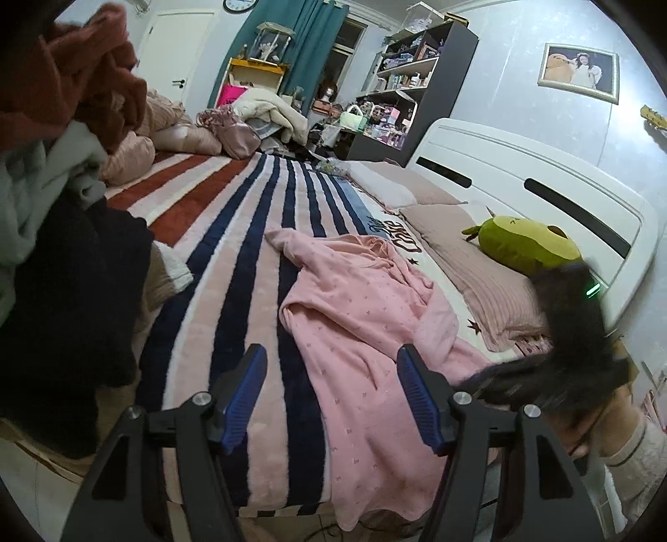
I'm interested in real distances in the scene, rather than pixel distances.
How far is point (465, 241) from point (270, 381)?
70.8 cm

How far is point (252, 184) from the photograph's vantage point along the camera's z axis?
2.416ft

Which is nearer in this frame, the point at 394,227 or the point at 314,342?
the point at 314,342

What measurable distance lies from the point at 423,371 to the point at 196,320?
243 millimetres

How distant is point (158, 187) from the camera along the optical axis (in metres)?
0.49

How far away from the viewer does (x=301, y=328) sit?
0.29 meters

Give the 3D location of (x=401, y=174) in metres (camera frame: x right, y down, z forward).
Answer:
(0.372, -0.585, 1.266)

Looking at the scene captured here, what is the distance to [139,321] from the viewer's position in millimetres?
184

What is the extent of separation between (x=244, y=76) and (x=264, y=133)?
4.232 feet

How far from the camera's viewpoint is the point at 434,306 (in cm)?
40.1

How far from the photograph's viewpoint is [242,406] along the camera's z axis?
7.9 centimetres

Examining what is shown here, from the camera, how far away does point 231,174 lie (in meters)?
0.75

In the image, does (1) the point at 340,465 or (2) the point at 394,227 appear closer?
(1) the point at 340,465

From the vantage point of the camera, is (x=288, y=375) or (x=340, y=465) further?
(x=288, y=375)

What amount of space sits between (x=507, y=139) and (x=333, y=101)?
239.5cm

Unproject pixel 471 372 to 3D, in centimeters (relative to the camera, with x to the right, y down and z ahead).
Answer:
(19.4, 12.7, 30.4)

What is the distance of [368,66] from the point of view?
2.29 meters
